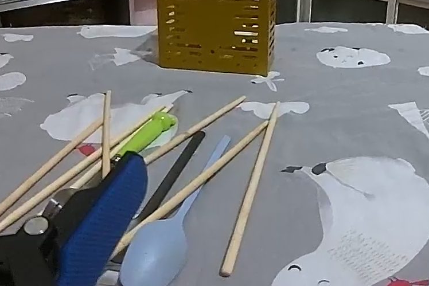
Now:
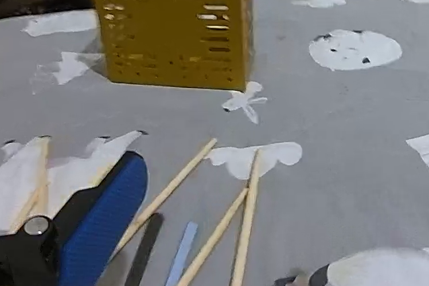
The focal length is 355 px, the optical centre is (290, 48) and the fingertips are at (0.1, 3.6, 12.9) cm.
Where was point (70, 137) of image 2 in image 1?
[128, 93]
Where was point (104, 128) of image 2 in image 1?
[156, 89]
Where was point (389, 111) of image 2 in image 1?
[376, 90]
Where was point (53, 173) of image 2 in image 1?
[113, 111]
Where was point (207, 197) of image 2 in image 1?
[238, 125]
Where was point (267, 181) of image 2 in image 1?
[283, 120]
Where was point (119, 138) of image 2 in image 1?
[169, 94]
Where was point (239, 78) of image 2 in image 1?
[263, 67]
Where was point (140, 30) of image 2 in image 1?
[189, 25]
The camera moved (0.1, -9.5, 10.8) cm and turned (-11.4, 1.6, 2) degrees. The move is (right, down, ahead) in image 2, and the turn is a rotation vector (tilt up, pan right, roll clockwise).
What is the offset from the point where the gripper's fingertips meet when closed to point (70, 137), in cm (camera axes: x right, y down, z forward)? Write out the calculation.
Same point in image 1: (128, 93)
Lens distortion: too large to triangulate
Estimated depth ≈ 26.6 cm
Right of the camera ≈ -19.8 cm
Down from the camera ≈ 8.1 cm
Offset = (right, down, depth) - fingertips = (-19.8, 8.1, 26.6) - (0.1, 3.6, 12.9) = (-19.9, 4.5, 13.7) cm
Between the fingers? no
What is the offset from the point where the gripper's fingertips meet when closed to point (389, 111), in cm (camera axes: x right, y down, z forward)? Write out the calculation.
Same point in image 1: (376, 90)
Lens distortion: small
Without the rotation = (376, 90) rotated by (11.4, -1.6, -2) degrees = (365, 16)
Parallax in y = 16 - 111 = -95 px
Pixels from centre = 16 - 48 = -32 px
Depth = (focal length * move down - pixels from centre * move ahead) / parallax = (355 * (-9.5) - (-32) * 10.8) / (-95) = (-3372.5 - (-345.6)) / (-95) = -3026.9 / (-95) = 31.9 cm
Right of the camera ≈ 9.2 cm
Down from the camera ≈ 5.9 cm
Offset = (right, down, depth) - fingertips = (9.2, 5.9, 31.9) - (0.1, 3.6, 12.9) = (9.1, 2.3, 19.0) cm
Between the fingers? no
